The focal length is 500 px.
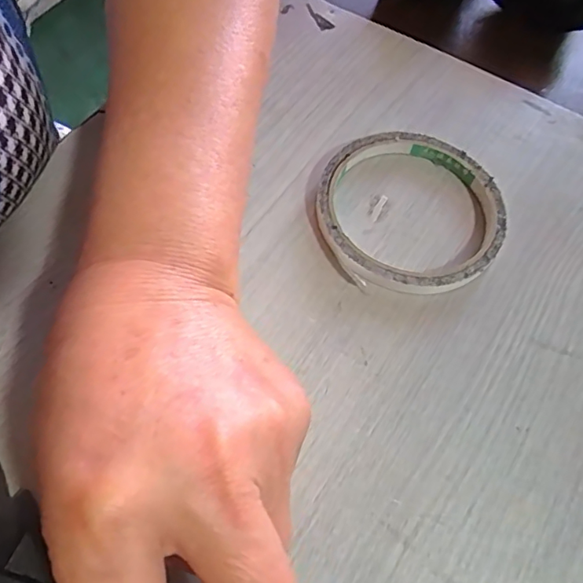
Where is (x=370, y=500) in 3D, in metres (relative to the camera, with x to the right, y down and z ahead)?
(0.030, 0.079, 0.187)

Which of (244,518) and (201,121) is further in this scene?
(201,121)

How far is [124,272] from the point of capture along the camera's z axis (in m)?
0.163

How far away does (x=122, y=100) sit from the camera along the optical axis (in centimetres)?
19.7

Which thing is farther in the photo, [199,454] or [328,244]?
[328,244]

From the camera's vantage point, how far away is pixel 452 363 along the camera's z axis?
0.213 metres

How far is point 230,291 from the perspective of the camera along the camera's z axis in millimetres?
183

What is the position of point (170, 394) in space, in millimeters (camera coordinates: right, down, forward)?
(-32, 28, 133)

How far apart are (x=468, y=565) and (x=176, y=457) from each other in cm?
12.3

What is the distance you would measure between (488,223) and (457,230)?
1.4 cm

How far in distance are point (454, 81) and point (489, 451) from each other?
8.12 inches

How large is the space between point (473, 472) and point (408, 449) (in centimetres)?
2.6

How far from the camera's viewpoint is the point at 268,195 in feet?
0.815

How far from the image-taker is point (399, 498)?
0.615 feet

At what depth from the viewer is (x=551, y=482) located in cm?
19.2

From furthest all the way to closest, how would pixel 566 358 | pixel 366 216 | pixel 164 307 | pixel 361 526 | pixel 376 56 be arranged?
pixel 376 56
pixel 366 216
pixel 566 358
pixel 361 526
pixel 164 307

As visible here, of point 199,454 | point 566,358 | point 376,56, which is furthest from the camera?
point 376,56

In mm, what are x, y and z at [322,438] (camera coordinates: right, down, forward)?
(12, 58, 197)

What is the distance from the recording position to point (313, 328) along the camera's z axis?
218mm

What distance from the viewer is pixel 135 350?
5.65 inches

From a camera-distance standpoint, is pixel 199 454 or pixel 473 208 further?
pixel 473 208

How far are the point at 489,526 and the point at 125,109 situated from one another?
0.209m

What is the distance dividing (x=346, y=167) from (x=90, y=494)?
7.44 inches
